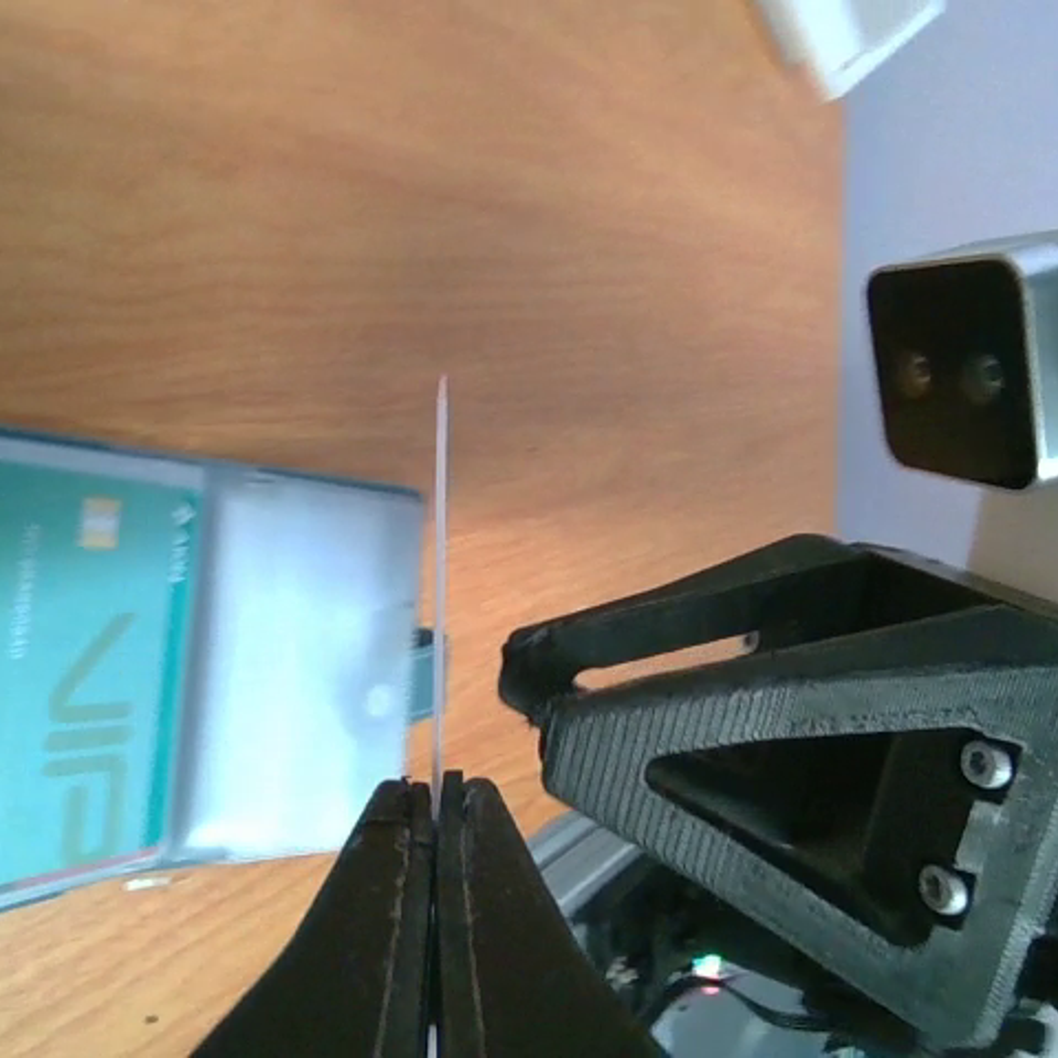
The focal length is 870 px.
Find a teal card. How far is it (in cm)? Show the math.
Pixel: (71, 605)
Edges: (35, 888), (84, 474)
Apparent size = √((84 - 35)² + (888 - 474)²) = 417 px
True size ≈ 8.7 cm
Distance from the camera = focal length × true size / apparent size = 870 × 8.7 / 417 = 18.2 cm
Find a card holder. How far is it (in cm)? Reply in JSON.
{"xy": [144, 660], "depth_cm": 19.6}
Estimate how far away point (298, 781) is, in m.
0.221
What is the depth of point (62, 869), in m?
0.184
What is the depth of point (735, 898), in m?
0.135
